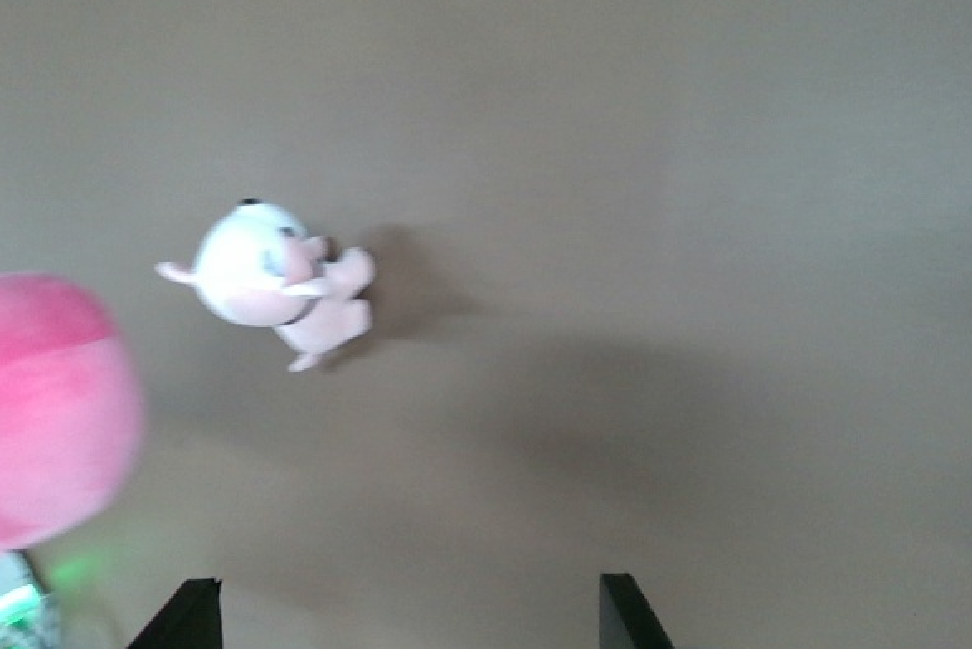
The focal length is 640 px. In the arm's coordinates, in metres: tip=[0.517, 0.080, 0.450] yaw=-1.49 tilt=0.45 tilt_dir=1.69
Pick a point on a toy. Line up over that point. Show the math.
Toy: pixel (262, 274)
Spot straight below the gripper: (661, 355)
Offset right in the picture ≈ -0.309 m
Offset up in the picture ≈ 0.076 m
Picture right, in the arm's axes = (cos(yaw), sin(yaw)) = (cos(-1.49), sin(-1.49)) = (0.081, -0.997)
Picture up, in the arm's axes = (-sin(yaw), cos(yaw)) = (0.997, 0.081)
Move = offset right × picture right + offset up × picture up = -0.309 × (0.081, -0.997) + 0.076 × (0.997, 0.081) = (0.051, 0.314) m
Goal = tip + move = (0.517, 0.080) + (0.051, 0.314) = (0.568, 0.394) m
Distance to move = √(0.051² + 0.314²) = 0.318 m
Lined up already (within 0.02 m)? 0.318 ≥ 0.02, so no
